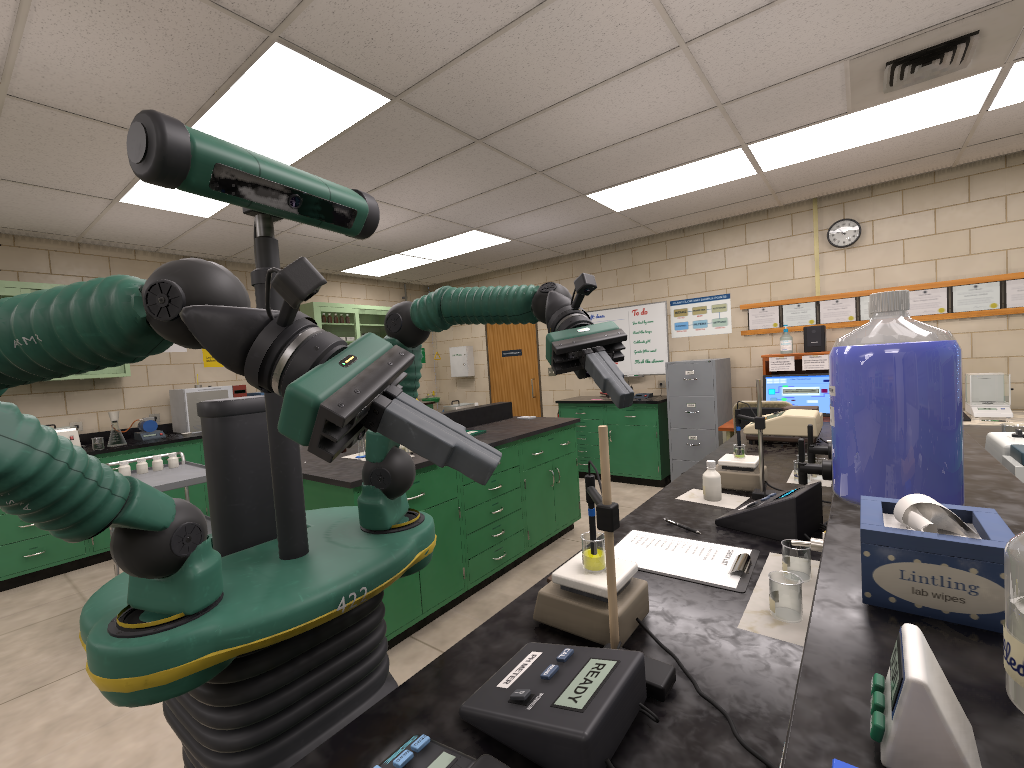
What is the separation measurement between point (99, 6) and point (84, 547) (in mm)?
3831

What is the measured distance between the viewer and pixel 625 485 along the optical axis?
16.288 ft

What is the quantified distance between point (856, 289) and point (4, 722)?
615.3cm

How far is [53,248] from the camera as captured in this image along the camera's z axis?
3.980 metres

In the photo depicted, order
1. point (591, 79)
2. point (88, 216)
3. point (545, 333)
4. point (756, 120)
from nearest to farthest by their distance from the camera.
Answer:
point (591, 79) < point (756, 120) < point (88, 216) < point (545, 333)

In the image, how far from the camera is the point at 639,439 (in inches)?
190.12

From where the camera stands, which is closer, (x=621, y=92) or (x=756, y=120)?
(x=621, y=92)

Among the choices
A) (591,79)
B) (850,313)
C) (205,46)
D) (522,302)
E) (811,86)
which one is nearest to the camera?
(522,302)

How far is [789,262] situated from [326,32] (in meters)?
4.270

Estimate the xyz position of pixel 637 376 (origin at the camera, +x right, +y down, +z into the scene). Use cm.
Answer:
(146.4, -8.7, 530.6)

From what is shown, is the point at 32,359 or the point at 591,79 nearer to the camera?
the point at 32,359

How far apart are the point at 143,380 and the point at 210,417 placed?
4717 mm

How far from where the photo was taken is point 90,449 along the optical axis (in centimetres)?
375.5

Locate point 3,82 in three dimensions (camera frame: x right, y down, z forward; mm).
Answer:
(-2164, -1283, 1936)

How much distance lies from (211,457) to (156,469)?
9.356ft

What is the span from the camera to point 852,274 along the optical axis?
4.084 metres

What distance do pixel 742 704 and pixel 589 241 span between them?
5.119 m

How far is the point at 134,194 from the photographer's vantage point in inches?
123.66

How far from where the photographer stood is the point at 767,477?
1.606 m

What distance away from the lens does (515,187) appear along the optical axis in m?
3.489

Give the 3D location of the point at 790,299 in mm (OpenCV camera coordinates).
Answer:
(2671, -810, 4362)

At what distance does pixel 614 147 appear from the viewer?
2926 mm

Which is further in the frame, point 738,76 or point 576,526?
point 576,526
